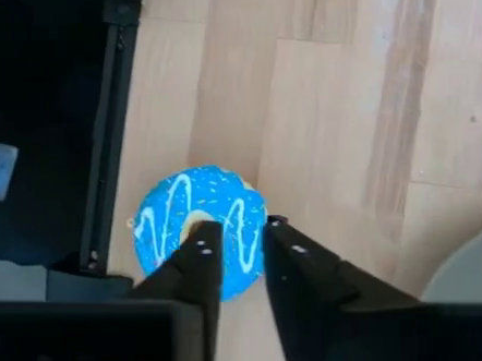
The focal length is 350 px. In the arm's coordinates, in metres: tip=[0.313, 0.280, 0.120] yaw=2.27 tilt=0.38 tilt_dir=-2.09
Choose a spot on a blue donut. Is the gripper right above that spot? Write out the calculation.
Blue donut: pixel (204, 193)
Where the gripper would land: (248, 201)
Gap right in the picture ≈ -0.025 m
Gap up in the picture ≈ 0.004 m
Picture right, in the arm's axes = (cos(yaw), sin(yaw)) = (cos(2.27), sin(2.27)) = (-0.644, 0.765)
Picture up, in the arm's axes = (-sin(yaw), cos(yaw)) = (-0.765, -0.644)
Move = gap right × picture right + gap up × picture up = -0.025 × (-0.644, 0.765) + 0.004 × (-0.765, -0.644) = (0.013, -0.022) m
Target = tip + move = (0.313, 0.280) + (0.013, -0.022) = (0.326, 0.258) m
Length of the move = √(0.013² + (-0.022)²) = 0.026 m
Lined up (within 0.02 m)? 0.026 ≥ 0.02, so no
